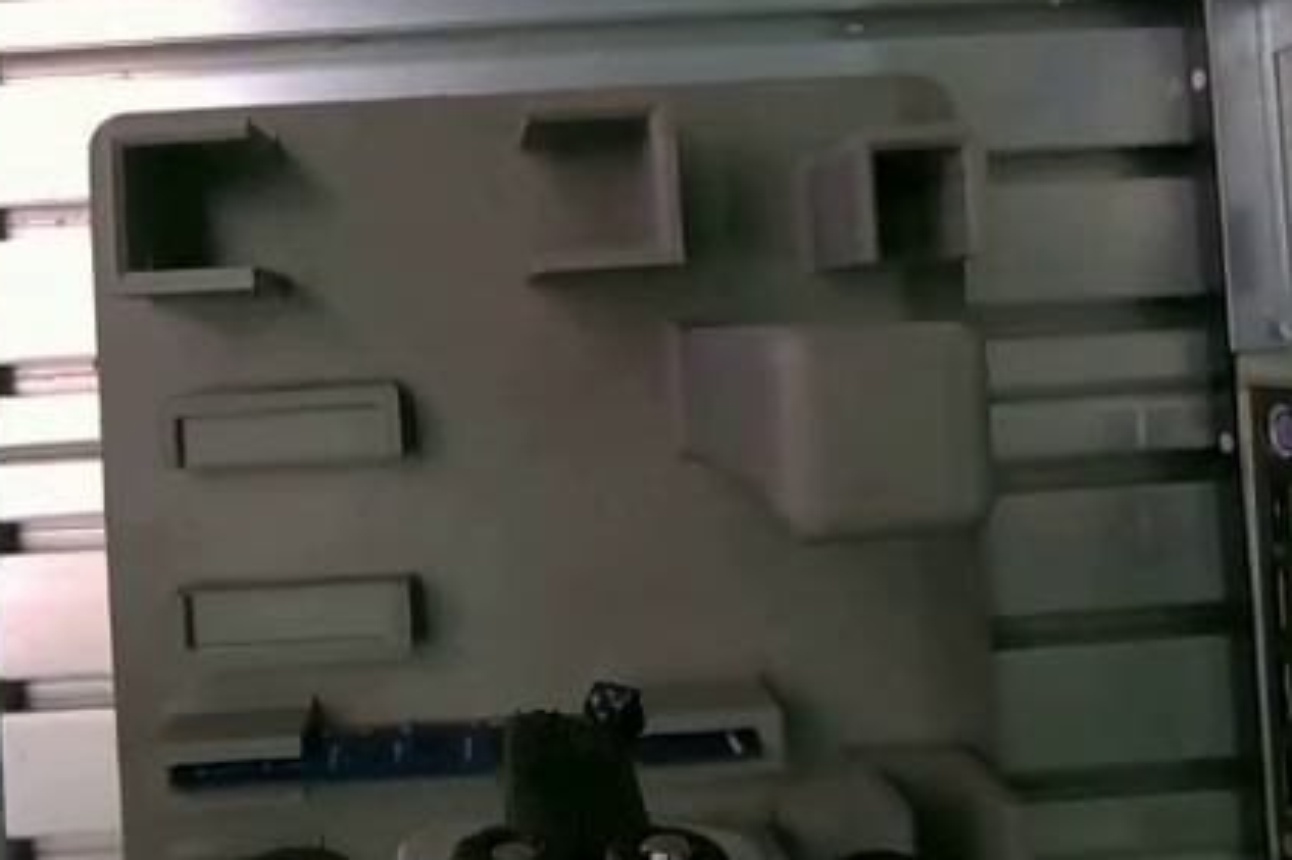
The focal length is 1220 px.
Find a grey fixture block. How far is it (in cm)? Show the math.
Location: (852, 426)
Opposite edges: (832, 329), (832, 537)
Apparent size = 537 - 329 = 208 px
True size ≈ 2.8 cm
Distance = focal length * true size / apparent size = 1220 * 2.8 / 208 = 16.4 cm
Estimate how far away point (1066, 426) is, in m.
0.311
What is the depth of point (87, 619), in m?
0.304
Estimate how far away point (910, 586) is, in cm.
30.2
